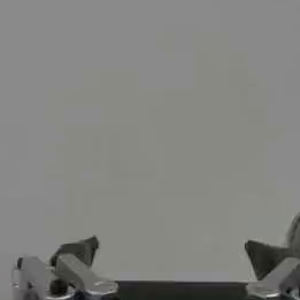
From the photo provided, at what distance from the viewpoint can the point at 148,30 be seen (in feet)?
1.746

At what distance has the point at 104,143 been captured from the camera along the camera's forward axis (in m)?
0.544

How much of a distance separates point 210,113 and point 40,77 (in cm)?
24.6

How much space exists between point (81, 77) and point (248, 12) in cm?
25.4

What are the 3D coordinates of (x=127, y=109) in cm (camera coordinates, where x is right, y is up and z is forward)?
(-3.1, 5.7, 54.1)

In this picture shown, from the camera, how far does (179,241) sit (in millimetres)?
554

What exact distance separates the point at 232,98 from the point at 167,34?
5.11 inches

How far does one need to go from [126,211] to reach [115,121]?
13.2 centimetres

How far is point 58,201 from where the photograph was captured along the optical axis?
1.798 ft

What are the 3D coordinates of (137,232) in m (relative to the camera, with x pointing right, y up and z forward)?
(-0.018, -0.120, 0.552)

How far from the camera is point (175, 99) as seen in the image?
21.29 inches

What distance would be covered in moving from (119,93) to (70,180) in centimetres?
14.3

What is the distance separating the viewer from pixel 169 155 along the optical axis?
21.52 inches

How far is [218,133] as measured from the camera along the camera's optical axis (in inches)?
21.49

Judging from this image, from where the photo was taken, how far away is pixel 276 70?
54.1cm

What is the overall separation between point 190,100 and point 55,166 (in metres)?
0.214

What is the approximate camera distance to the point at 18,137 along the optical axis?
0.541 metres

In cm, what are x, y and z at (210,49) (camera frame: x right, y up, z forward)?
(8.6, 14.1, 53.6)
